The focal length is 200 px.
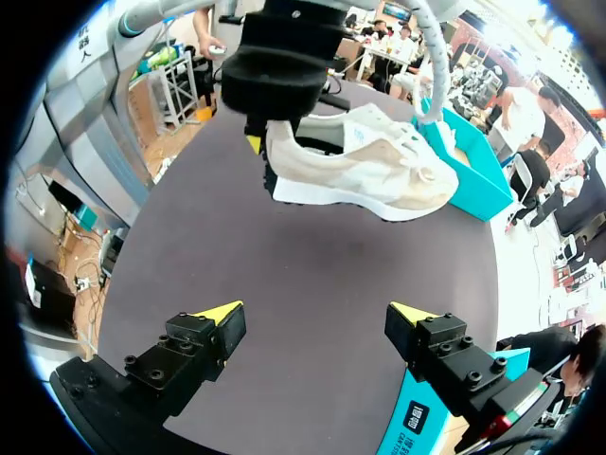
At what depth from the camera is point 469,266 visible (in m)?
0.40

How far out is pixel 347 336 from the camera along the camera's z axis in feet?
1.00

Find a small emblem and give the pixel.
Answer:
(360, 139)

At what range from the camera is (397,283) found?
1.166 ft

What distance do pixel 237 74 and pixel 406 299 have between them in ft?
1.33

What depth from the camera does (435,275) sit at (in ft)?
1.23

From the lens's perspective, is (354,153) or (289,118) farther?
(354,153)

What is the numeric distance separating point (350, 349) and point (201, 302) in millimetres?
268

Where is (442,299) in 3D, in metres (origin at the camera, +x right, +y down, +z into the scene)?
(0.273, 0.143, 0.354)

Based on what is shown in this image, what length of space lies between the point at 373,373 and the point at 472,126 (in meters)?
0.88

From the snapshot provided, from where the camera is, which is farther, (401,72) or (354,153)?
(401,72)

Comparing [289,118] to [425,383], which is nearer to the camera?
[289,118]

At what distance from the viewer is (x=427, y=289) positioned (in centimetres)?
35.8

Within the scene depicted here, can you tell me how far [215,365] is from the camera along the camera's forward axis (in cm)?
6.6

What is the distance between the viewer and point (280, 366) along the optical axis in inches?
10.49

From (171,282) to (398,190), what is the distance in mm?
395

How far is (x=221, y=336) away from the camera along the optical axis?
7.7 cm

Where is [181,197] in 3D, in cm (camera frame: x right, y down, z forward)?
(-29.9, -7.8, 36.2)
